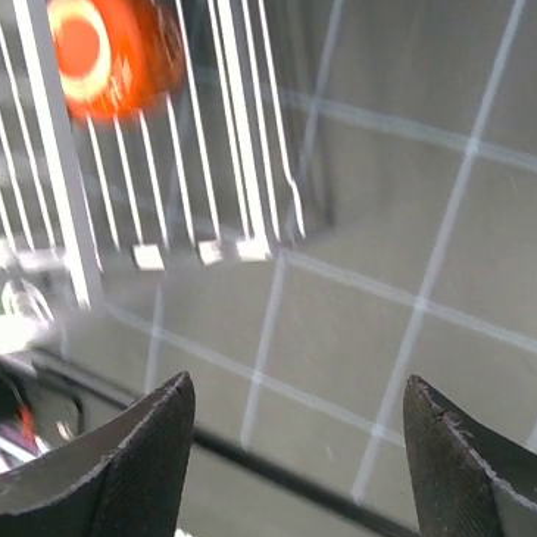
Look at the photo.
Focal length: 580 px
Q1. Looking at the image, is the orange-red glazed cup situated on the gripper's left or right?
A1. left

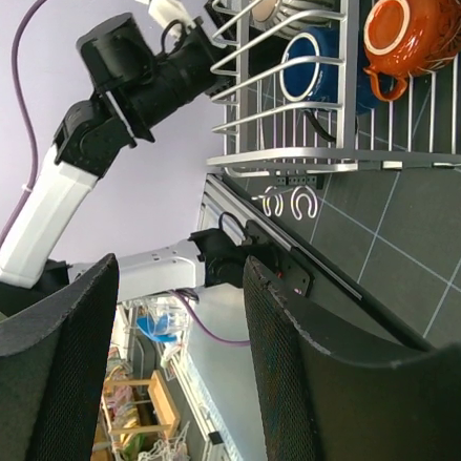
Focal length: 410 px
Q2. Looking at the image, is the rack near <454, 117> situated on the gripper's left or right?
A2. right

